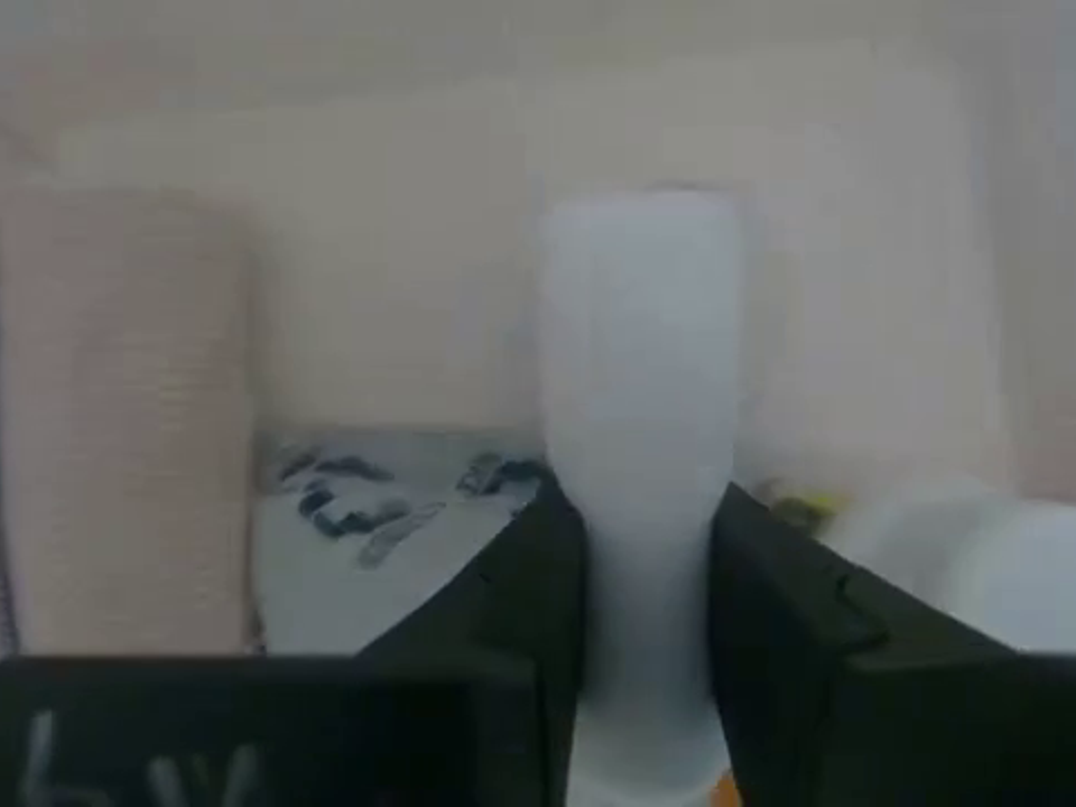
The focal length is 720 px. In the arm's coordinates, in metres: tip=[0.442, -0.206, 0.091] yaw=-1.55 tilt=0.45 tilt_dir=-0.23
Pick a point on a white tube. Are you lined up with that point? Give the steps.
White tube: pixel (637, 427)
Spot straight below the gripper: (619, 524)
Error right in the picture ≈ -0.003 m
Error up in the picture ≈ 0.014 m
Picture right, in the arm's axes = (cos(yaw), sin(yaw)) = (cos(-1.55), sin(-1.55)) = (0.021, -1.000)
Picture up, in the arm's axes = (-sin(yaw), cos(yaw)) = (1.000, 0.021)
Move = error right × picture right + error up × picture up = -0.003 × (0.021, -1.000) + 0.014 × (1.000, 0.021) = (0.014, 0.003) m
Goal = tip + move = (0.442, -0.206) + (0.014, 0.003) = (0.456, -0.203) m
Length of the move = √(0.014² + 0.003²) = 0.014 m
Lined up (within 0.02 m)? 0.014 < 0.02, so yes
